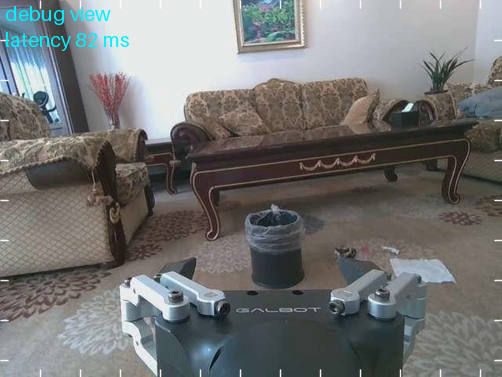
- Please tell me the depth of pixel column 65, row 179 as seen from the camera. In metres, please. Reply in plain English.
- Around 1.31 metres.
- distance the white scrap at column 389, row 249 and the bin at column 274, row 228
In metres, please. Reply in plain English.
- The distance is about 0.64 metres.
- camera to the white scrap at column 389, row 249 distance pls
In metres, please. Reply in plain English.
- Roughly 1.45 metres.
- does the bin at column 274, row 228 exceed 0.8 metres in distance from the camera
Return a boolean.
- True
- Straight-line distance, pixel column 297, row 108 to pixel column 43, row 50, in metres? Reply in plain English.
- Approximately 2.58 metres.
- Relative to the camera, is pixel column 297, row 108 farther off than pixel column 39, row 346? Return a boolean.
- True
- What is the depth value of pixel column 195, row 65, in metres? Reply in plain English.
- Somewhere near 3.50 metres.
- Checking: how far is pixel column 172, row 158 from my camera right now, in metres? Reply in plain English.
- Roughly 2.88 metres from the viewpoint.
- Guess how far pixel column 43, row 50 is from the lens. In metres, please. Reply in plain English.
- Estimated at 2.91 metres.
